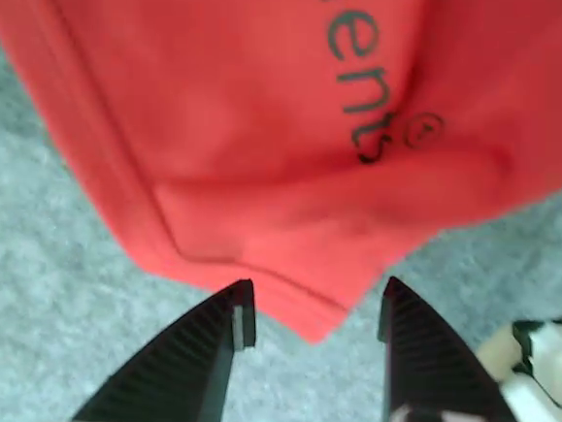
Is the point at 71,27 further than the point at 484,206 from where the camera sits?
No

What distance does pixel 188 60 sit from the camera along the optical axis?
0.394 ft

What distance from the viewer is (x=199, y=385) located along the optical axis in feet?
0.291

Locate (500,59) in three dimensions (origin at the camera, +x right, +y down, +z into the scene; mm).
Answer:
(65, -45, 131)

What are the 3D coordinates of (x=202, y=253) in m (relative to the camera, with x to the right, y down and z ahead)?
(-0.027, 0.014, 0.148)

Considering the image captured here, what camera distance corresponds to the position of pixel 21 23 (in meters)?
0.112

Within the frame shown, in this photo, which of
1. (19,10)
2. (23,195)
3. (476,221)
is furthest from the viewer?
(476,221)

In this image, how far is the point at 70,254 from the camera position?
142mm

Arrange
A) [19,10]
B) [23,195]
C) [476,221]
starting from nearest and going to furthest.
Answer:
1. [19,10]
2. [23,195]
3. [476,221]

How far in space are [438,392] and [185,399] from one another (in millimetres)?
49

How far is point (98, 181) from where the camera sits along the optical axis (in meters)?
0.132

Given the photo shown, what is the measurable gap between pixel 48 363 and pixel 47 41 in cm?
11.3

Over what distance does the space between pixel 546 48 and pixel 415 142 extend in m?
0.046

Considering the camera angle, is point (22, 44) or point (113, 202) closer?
point (22, 44)

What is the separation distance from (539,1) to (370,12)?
1.95 inches

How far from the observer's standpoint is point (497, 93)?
0.442ft

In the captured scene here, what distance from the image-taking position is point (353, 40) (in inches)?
4.78

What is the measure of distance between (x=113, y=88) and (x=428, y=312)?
0.103 meters

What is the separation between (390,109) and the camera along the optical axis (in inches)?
5.15

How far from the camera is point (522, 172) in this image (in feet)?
0.477

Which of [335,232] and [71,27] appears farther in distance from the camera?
[335,232]

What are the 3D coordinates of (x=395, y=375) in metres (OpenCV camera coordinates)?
(0.023, 0.034, 0.090)

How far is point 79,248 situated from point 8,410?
0.269 ft
